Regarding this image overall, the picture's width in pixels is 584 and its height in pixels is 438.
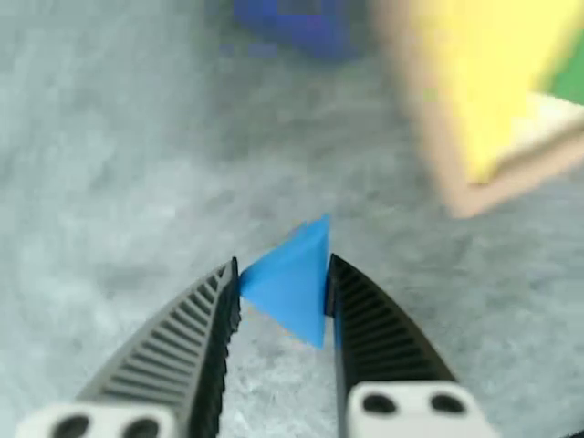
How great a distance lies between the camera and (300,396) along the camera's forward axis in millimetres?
213

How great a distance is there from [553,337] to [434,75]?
0.498ft

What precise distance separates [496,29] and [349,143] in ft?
0.185

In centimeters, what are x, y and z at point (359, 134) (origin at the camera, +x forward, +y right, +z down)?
(15.1, 2.8, -2.9)

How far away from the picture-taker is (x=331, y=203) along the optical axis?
0.164 m

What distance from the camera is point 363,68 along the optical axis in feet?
0.455

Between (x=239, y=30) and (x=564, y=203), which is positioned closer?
(x=239, y=30)

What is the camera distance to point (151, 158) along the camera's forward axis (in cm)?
15.7

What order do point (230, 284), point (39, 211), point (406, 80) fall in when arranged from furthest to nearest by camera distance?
point (39, 211) > point (406, 80) > point (230, 284)

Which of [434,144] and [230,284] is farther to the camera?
[434,144]

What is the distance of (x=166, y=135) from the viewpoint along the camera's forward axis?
153 mm

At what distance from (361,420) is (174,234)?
0.395 ft

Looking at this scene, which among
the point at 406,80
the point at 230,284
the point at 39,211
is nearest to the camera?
the point at 230,284

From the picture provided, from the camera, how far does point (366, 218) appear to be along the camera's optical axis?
0.548 ft

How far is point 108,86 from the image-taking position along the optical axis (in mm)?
141

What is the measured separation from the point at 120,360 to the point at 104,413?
0.62 inches

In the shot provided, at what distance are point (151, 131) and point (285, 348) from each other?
116 mm

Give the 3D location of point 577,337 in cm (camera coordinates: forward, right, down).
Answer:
(20.4, 14.5, 6.1)

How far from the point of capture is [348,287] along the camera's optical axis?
11.4 cm

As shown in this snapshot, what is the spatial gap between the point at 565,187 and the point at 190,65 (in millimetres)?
143

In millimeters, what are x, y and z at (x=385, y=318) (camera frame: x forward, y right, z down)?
(100, 25, 25)

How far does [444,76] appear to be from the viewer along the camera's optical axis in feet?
0.428

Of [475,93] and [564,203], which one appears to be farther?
[564,203]
